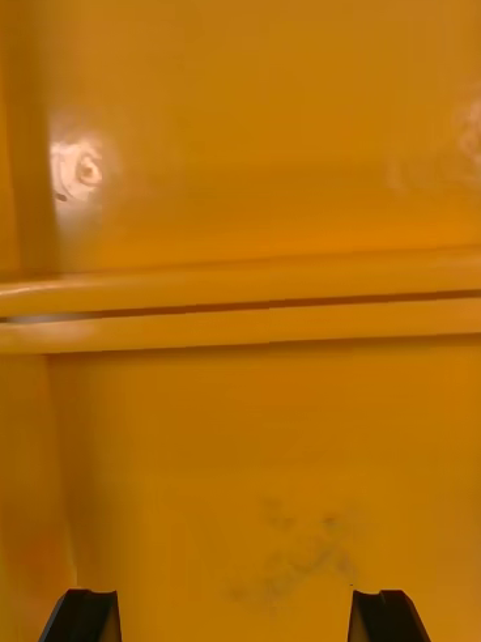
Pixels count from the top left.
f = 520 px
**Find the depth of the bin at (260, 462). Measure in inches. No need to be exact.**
About 12 inches from the camera.

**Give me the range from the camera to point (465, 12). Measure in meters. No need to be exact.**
The depth is 0.27 meters.

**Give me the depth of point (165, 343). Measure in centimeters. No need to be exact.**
Point (165, 343) sits about 23 centimeters away.

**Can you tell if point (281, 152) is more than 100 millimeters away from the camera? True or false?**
true

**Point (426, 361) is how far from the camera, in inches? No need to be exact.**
Around 11 inches.

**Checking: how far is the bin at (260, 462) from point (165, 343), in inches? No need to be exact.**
My estimate is 4 inches.

